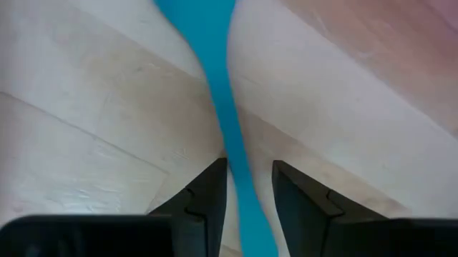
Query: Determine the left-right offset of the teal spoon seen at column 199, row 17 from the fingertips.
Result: left by 0.023 meters
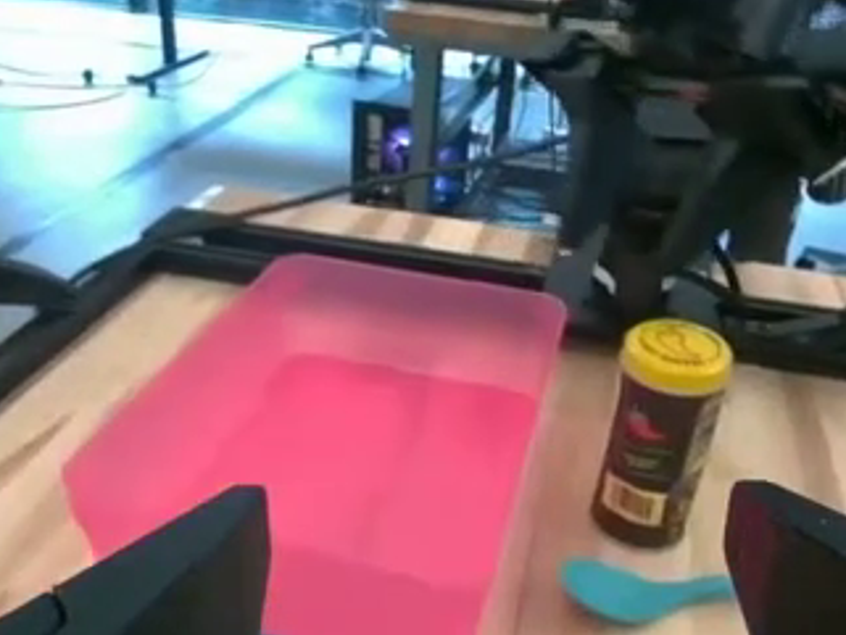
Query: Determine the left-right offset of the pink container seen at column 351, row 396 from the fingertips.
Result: left by 0.064 meters
